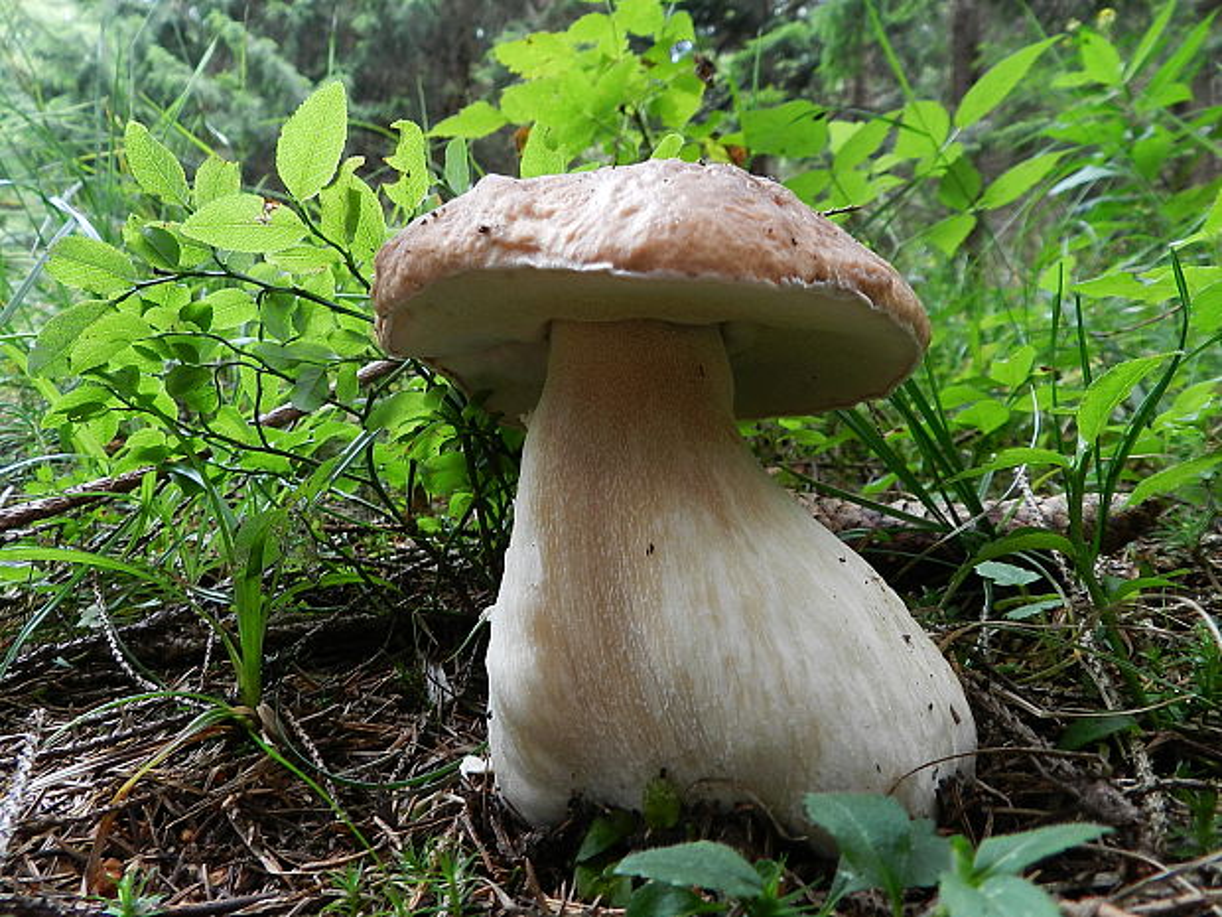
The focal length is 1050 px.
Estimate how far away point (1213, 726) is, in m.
0.259
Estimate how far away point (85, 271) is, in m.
0.276
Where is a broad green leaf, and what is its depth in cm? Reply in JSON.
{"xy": [696, 868], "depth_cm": 18.9}
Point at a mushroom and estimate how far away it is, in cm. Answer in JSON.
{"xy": [677, 486], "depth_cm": 26.6}
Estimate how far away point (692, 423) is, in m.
0.278
